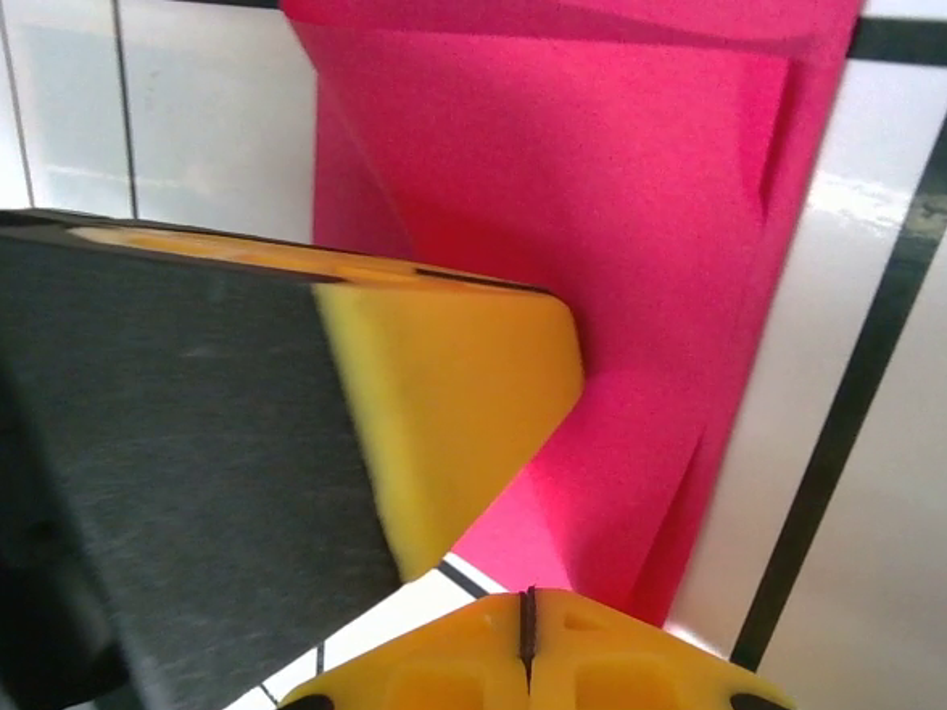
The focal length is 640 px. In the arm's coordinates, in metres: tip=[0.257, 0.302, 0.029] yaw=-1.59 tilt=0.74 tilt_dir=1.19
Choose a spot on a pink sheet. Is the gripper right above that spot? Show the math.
Pink sheet: at (609, 153)
Going straight down, the gripper lands at: (592, 582)
Error right in the image ≈ 0.005 m
Error up in the image ≈ 0.066 m
Image right, in the arm's axes = (cos(yaw), sin(yaw)) = (cos(-1.59), sin(-1.59)) = (-0.019, -1.000)
Image up, in the arm's axes = (-sin(yaw), cos(yaw)) = (1.000, -0.019)
Move = error right × image right + error up × image up = 0.005 × (-0.019, -1.000) + 0.066 × (1.000, -0.019) = (0.066, -0.006) m
New position = tip + move = (0.257, 0.302) + (0.066, -0.006) = (0.323, 0.296) m
Distance to move = √(0.066² + (-0.006)²) = 0.066 m
Lined up (within 0.02 m)? 0.066 ≥ 0.02, so no
